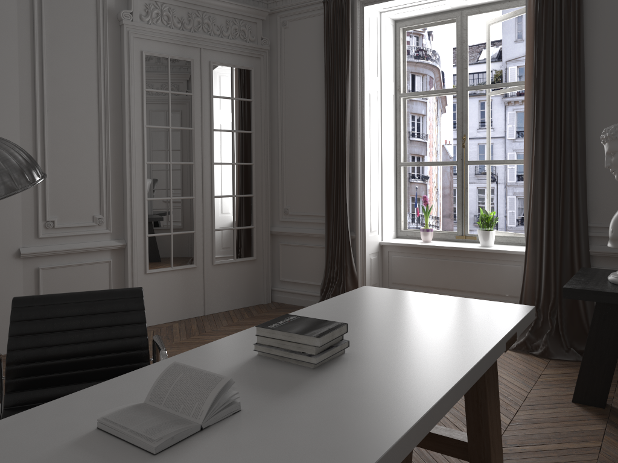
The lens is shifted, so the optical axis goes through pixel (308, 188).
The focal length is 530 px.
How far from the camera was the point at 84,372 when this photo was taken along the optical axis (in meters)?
2.03

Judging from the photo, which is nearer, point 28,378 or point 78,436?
point 78,436

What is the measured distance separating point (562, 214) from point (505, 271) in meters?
0.94

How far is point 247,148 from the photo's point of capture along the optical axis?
220 inches

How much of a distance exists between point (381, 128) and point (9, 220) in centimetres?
346

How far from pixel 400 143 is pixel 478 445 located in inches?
150

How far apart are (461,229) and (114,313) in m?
3.97

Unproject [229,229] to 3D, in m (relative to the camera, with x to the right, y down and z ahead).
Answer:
(-0.81, 0.42, 5.43)

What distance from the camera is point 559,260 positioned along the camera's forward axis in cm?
408

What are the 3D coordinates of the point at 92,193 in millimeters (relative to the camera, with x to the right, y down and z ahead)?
(-1876, 43, 4613)

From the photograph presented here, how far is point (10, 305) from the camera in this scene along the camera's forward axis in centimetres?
419

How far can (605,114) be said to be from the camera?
403cm

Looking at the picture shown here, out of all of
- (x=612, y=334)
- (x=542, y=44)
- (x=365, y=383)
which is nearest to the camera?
(x=365, y=383)

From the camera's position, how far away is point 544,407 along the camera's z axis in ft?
10.2

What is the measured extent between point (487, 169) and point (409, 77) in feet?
10.5

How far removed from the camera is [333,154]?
17.3 feet

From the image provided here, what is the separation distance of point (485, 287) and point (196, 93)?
3.30 metres

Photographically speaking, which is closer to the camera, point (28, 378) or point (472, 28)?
point (28, 378)

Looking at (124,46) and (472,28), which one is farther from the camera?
(472,28)

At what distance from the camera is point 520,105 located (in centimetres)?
774

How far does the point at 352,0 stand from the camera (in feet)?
17.1

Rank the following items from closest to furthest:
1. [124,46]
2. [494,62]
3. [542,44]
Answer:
[542,44] < [124,46] < [494,62]

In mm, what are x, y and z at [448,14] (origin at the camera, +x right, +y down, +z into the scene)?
(1398, -1745, 5361)
